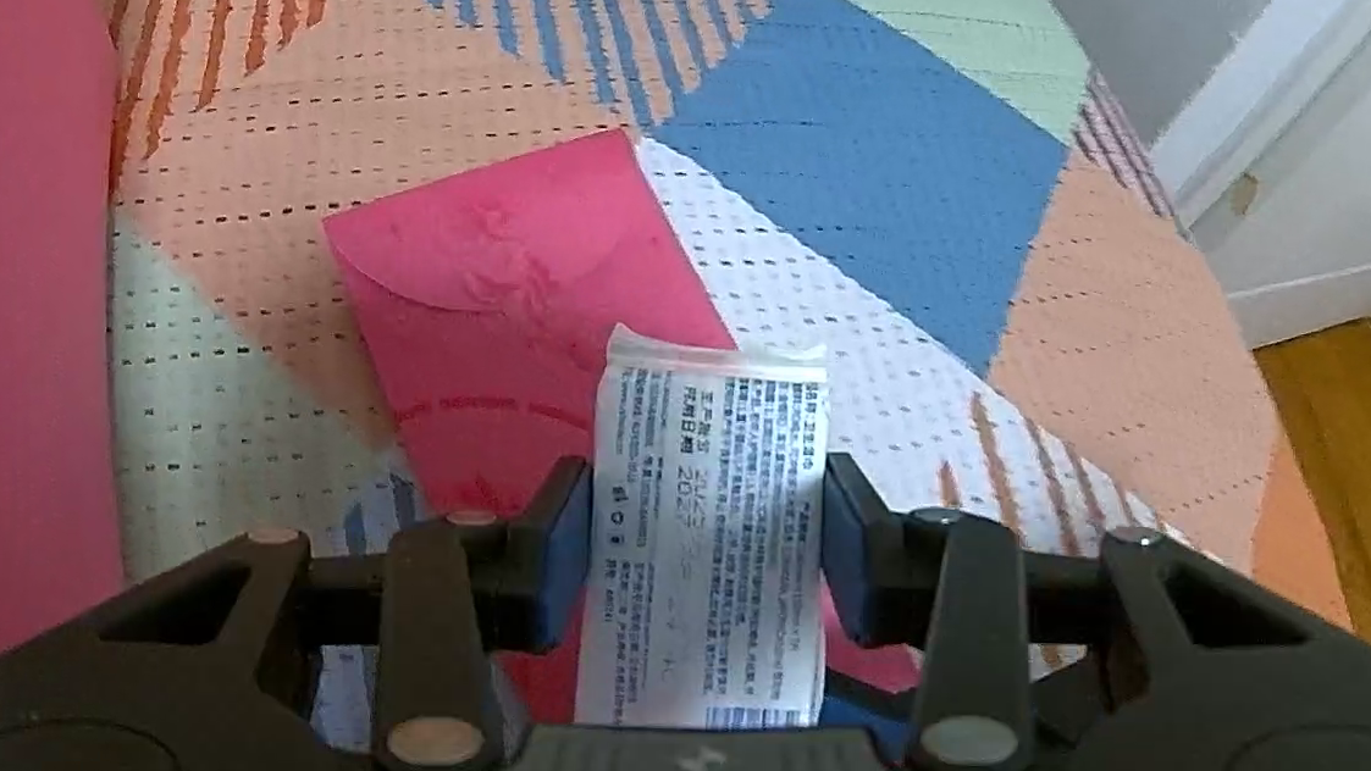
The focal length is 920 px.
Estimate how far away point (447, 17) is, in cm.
28.8
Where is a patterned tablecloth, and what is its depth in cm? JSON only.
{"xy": [883, 123], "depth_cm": 30.9}
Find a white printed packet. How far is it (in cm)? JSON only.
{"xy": [708, 502], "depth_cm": 14.4}
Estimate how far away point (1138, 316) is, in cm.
29.2
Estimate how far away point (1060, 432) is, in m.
0.257
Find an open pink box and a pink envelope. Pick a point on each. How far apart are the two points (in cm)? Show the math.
Open pink box: at (4, 197), depth ≈ 13.9 cm
Pink envelope: at (517, 270), depth ≈ 23.5 cm
Gap in the image plane ≈ 8.9 cm
Depth gap = 23.5 - 13.9 = 9.6 cm
Total distance = √(gap in the image plane² + depth gap²) = √(8.9² + 9.6²) = 13.1 cm
